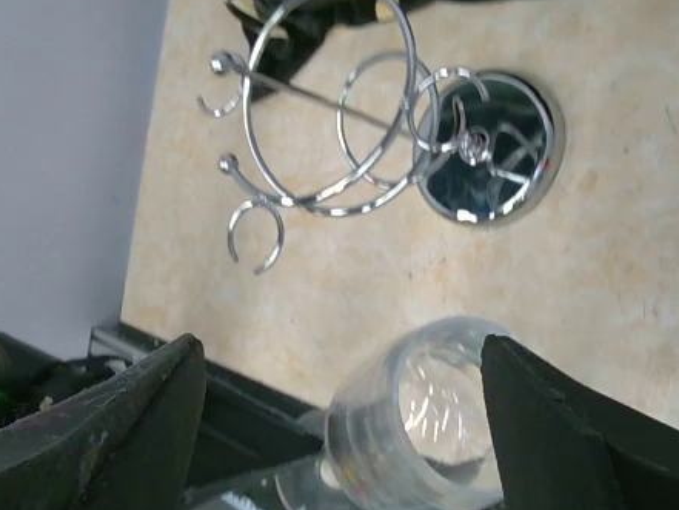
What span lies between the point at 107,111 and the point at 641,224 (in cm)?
79.5

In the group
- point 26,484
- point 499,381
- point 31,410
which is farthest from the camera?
point 31,410

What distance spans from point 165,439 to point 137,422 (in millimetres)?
17

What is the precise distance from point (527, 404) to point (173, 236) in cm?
81.1

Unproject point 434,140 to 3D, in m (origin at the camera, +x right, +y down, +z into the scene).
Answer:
(0.091, -0.108, 0.571)

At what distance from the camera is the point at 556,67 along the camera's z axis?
0.526m

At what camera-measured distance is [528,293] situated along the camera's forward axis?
0.529 metres

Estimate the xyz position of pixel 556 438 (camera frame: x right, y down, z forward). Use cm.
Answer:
(3.5, 2.9, 9.4)

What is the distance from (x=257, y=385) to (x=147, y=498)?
2.135 ft

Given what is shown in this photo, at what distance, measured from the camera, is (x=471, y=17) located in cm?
58.4

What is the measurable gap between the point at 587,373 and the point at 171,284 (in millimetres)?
584

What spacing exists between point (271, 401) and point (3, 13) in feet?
2.063

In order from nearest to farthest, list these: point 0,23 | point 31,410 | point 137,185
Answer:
point 31,410 → point 0,23 → point 137,185

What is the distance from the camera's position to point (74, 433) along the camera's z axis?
8.6 centimetres

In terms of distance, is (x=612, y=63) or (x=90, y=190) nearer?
(x=612, y=63)

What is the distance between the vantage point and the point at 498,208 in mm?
538

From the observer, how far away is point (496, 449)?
131mm

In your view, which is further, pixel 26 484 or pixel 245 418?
pixel 245 418

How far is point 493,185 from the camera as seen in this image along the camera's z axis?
541mm

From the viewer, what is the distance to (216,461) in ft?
1.055

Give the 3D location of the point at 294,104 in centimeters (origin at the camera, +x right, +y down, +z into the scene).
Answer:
(-5.3, -18.2, 73.3)

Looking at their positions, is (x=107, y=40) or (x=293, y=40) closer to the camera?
(x=293, y=40)

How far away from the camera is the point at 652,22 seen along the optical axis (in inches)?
18.81
